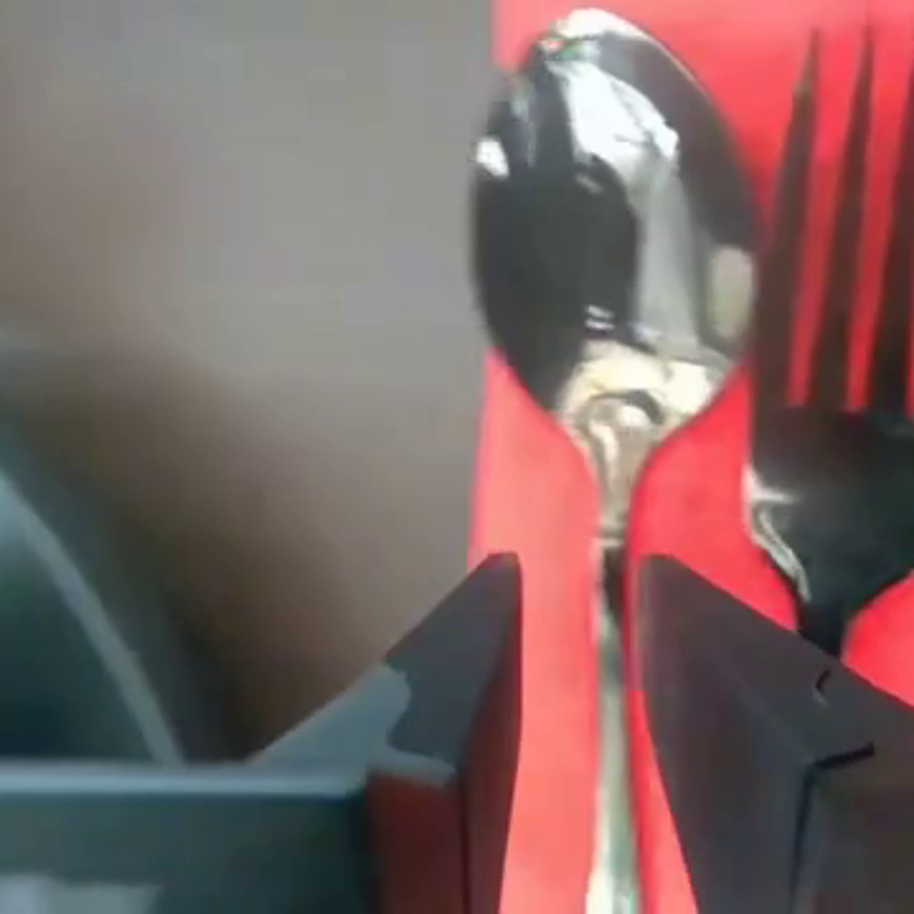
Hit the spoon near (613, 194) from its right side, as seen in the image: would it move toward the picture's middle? yes
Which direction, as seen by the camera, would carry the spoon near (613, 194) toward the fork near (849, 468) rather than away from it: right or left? right
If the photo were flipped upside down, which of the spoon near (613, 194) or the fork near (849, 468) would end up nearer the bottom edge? the spoon
